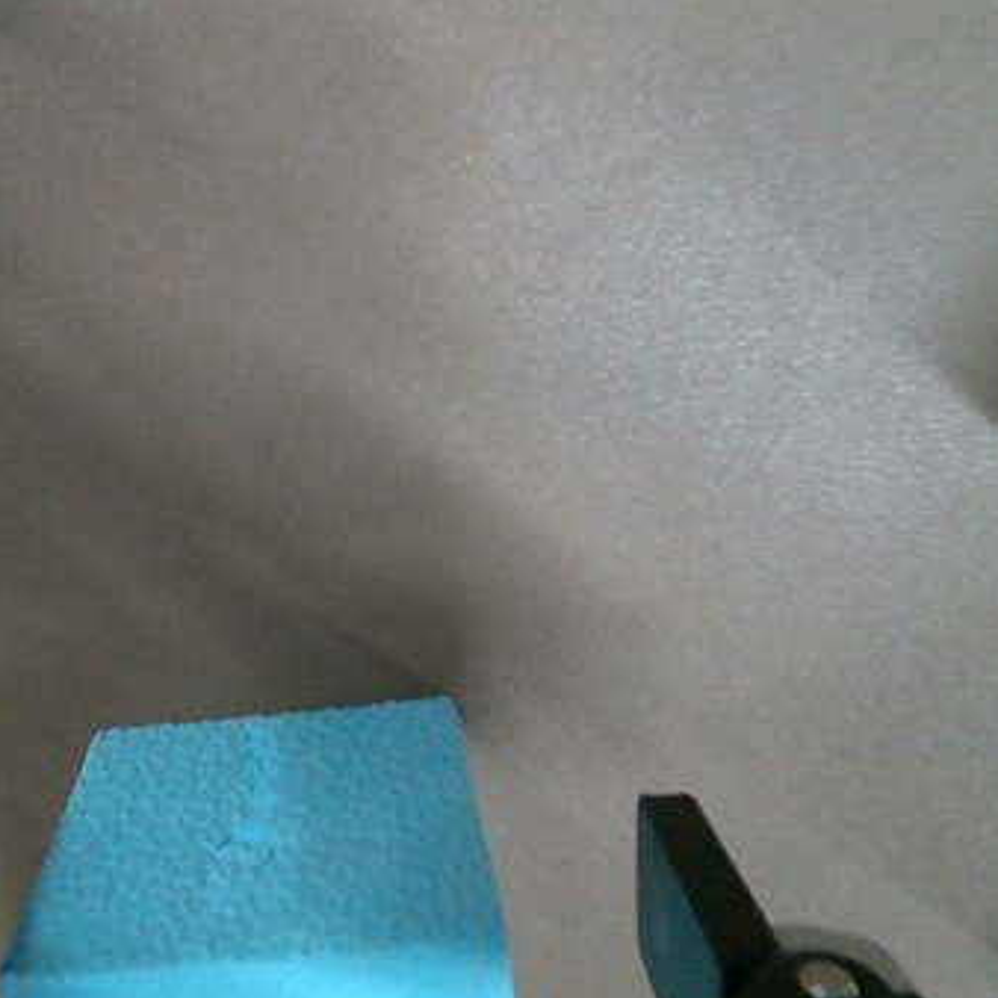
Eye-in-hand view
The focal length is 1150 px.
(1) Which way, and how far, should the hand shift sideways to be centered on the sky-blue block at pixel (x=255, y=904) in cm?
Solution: left 0.4cm
